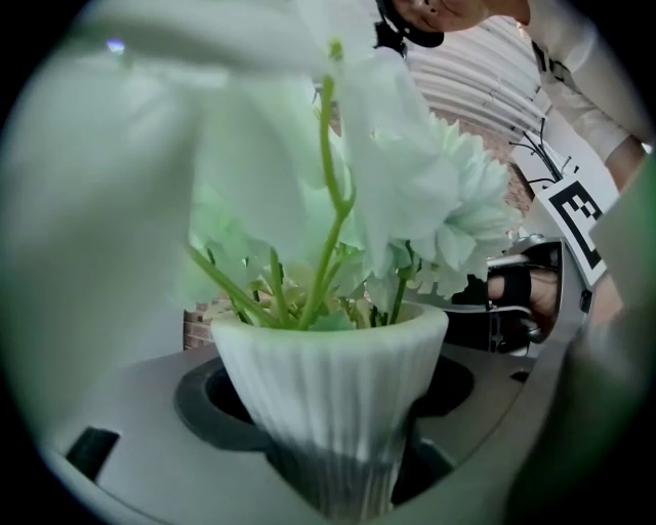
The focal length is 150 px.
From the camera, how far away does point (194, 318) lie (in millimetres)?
546

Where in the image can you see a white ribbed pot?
[330, 394]

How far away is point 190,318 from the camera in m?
0.547

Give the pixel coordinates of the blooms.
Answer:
[410, 196]
